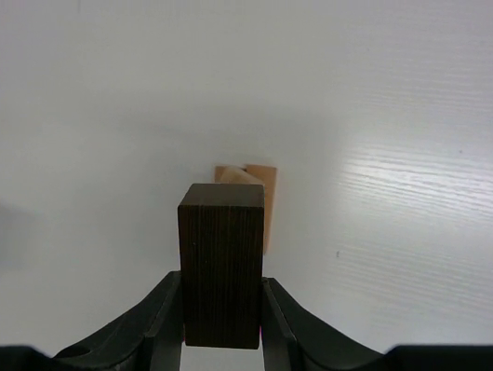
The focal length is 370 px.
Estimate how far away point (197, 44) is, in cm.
31.3
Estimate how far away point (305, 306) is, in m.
0.327
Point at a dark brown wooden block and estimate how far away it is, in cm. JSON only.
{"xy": [221, 214], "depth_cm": 12.5}
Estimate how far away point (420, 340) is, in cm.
30.8
